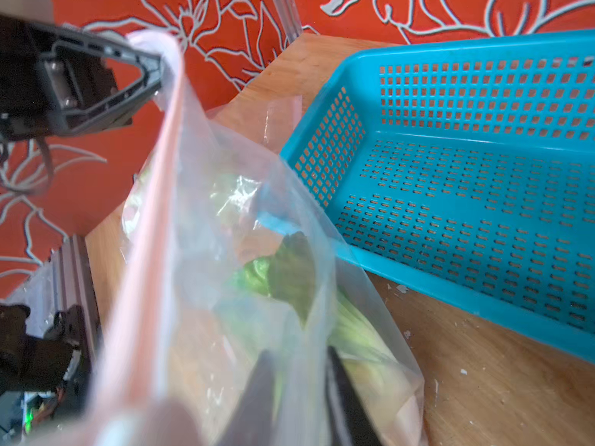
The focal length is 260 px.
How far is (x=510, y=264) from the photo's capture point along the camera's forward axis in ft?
0.835

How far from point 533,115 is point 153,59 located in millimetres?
373

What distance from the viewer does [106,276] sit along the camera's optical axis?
1.590 feet

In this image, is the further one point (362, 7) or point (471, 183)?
point (362, 7)

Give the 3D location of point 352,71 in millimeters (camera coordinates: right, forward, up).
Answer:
(75, 347, 193)

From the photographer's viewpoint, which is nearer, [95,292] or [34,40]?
[34,40]

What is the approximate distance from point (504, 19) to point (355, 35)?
295mm

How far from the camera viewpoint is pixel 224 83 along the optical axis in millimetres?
667

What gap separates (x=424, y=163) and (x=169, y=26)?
0.583 meters

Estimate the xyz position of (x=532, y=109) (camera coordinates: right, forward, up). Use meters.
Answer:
(0.253, 0.273, 0.114)

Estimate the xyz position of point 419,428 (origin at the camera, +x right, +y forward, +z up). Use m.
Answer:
(0.100, 0.216, -0.156)

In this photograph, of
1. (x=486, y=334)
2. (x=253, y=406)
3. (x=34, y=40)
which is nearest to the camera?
(x=253, y=406)

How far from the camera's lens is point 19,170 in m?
0.500

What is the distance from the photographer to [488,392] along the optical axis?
0.712 ft

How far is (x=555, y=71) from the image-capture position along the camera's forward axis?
0.798 ft

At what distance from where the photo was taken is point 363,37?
1.846 feet

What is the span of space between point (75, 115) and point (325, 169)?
0.830 feet

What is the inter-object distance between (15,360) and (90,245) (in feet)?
0.944

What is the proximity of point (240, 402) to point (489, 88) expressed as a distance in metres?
0.362

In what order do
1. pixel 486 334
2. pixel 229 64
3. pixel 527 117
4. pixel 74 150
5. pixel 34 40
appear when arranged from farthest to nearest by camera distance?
pixel 229 64
pixel 74 150
pixel 527 117
pixel 486 334
pixel 34 40

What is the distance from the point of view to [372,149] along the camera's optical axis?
15.30 inches

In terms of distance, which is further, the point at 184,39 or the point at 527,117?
the point at 184,39

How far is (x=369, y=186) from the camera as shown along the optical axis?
35.9cm
